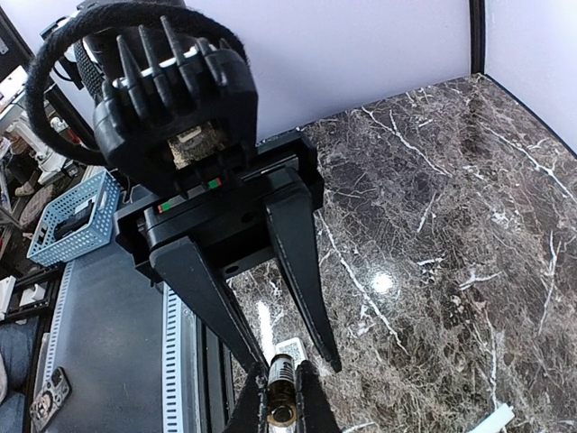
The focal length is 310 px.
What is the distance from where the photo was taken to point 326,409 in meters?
0.065

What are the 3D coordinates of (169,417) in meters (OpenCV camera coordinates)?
(-0.167, 0.304, 0.382)

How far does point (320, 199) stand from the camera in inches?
6.37

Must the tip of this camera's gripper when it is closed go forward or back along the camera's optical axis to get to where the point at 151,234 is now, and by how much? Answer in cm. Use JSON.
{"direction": "forward", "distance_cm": 2.8}

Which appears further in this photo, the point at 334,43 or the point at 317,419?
the point at 334,43

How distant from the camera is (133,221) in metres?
0.130

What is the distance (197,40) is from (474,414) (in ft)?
1.395

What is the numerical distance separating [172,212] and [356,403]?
340 mm

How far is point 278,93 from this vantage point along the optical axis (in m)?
0.668

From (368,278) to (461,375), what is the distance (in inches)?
7.54

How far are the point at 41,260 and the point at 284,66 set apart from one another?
2.656 ft

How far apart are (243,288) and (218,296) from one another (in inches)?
15.05

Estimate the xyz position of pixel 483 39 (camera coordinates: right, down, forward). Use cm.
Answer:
(51.8, -45.3, 57.7)

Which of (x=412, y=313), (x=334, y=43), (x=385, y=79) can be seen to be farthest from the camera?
(x=385, y=79)

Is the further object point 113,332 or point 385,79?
point 385,79

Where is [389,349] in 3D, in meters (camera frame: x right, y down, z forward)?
(0.142, 0.170, 0.356)

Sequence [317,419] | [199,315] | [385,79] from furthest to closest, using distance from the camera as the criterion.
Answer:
1. [385,79]
2. [199,315]
3. [317,419]

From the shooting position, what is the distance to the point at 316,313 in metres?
0.118

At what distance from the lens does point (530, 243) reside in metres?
0.358

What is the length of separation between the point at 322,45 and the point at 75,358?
0.854m

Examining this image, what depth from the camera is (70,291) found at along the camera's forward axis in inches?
24.76

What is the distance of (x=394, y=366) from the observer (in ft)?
1.120

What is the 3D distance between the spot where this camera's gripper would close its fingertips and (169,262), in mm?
60

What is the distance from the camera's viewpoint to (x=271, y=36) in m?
0.571

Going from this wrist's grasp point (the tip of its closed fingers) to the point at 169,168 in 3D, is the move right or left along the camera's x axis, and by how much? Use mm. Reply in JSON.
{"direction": "left", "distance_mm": 31}

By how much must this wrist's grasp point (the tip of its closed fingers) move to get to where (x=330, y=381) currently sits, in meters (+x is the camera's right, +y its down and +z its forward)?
(0.065, 0.160, 0.264)
